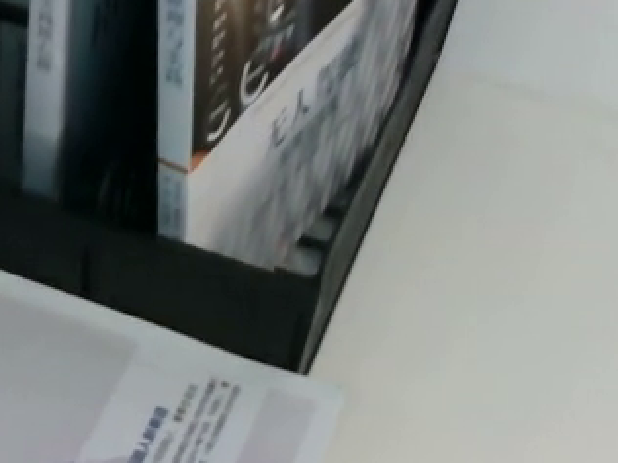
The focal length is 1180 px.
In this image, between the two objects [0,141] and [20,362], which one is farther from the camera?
[0,141]

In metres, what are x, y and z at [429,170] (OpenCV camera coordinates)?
(0.057, -0.029, 0.585)

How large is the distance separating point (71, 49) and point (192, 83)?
0.062 meters

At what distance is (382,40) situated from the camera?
53.3 cm

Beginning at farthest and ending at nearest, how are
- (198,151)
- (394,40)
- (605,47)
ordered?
1. (605,47)
2. (394,40)
3. (198,151)

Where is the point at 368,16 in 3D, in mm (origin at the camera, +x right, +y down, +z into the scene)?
(24, -89, 508)

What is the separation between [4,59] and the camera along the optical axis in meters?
0.454

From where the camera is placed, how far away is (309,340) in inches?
17.00

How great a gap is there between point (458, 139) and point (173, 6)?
0.269m

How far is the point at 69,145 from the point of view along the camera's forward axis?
0.442 m

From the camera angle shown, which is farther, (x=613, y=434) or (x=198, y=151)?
(x=613, y=434)

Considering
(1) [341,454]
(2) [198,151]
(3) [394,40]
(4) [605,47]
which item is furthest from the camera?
(4) [605,47]

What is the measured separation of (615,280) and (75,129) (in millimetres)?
259

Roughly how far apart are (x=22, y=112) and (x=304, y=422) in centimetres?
16.7

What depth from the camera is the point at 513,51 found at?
0.627 meters

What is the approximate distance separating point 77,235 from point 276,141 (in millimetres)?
92

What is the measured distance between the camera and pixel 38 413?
402mm

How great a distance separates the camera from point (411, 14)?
559 mm

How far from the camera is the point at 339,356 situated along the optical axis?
0.500 meters

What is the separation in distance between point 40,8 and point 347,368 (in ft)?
0.636

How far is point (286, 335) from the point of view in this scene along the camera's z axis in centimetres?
42.0

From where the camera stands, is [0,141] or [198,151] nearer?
[198,151]

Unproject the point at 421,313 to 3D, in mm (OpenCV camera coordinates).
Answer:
(49, 36, 523)
